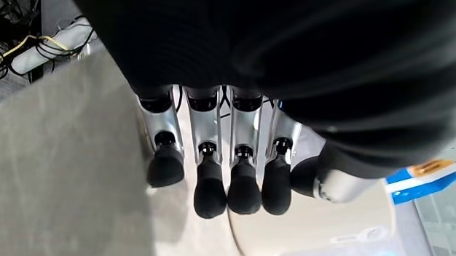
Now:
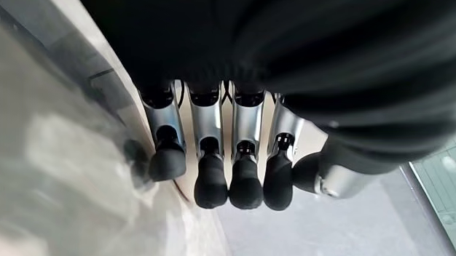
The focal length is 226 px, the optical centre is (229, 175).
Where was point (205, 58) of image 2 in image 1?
on the gripper
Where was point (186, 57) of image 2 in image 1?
on the gripper
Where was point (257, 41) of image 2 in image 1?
on the gripper
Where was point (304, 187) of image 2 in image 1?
on the gripper
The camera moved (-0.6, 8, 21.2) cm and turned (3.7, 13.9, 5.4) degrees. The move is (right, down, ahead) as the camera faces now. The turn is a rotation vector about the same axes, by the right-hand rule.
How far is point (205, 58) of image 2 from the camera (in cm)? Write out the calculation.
Match in image 1: it moves with the camera, so can't triangulate
Depth by eye ≈ 6.8 cm
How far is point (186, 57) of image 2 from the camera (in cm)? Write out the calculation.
Match in image 1: it moves with the camera, so can't triangulate
Depth by eye ≈ 6.9 cm
